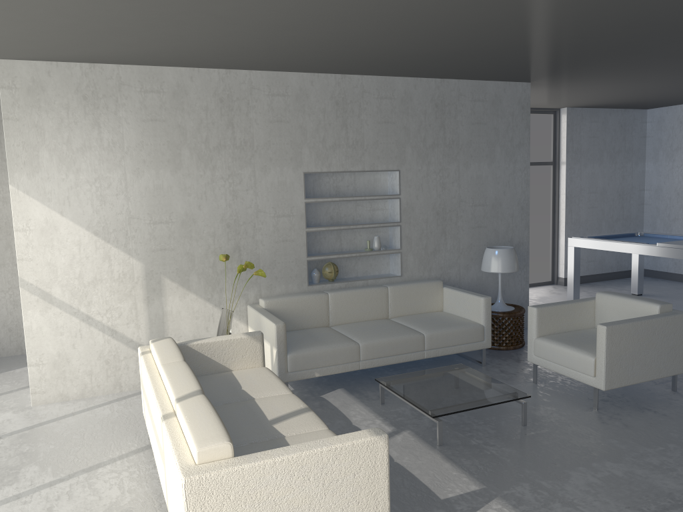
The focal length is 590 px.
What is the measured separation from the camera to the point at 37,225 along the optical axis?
428cm

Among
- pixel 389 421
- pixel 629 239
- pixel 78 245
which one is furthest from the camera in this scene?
pixel 629 239

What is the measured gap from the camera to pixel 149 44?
381cm

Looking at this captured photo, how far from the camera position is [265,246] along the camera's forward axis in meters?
4.97

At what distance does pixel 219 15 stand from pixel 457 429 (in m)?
2.84

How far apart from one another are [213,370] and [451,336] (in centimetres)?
196

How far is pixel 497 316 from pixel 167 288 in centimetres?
290

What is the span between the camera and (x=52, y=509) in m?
2.96

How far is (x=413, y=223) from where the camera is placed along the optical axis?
217 inches

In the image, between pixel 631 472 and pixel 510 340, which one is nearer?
pixel 631 472

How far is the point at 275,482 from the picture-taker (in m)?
2.16

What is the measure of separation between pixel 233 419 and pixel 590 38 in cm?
340

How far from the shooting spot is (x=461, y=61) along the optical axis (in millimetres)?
4678

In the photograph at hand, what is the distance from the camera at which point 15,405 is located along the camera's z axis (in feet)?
14.5

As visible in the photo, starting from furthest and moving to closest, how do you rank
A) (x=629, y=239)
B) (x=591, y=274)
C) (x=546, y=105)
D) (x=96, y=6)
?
(x=591, y=274) > (x=546, y=105) > (x=629, y=239) > (x=96, y=6)

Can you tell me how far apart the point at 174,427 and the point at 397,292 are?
3.05 metres

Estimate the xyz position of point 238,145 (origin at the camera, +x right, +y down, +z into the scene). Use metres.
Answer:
(-0.84, -0.90, 4.80)

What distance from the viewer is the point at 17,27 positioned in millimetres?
3306

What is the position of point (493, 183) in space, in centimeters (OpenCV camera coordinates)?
(150, -71, 583)

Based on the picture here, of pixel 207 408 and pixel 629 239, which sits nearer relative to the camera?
pixel 207 408

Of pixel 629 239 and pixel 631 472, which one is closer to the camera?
pixel 631 472

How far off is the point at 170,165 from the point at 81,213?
748mm

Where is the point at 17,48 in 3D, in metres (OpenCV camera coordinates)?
(-2.08, -1.33, 3.80)
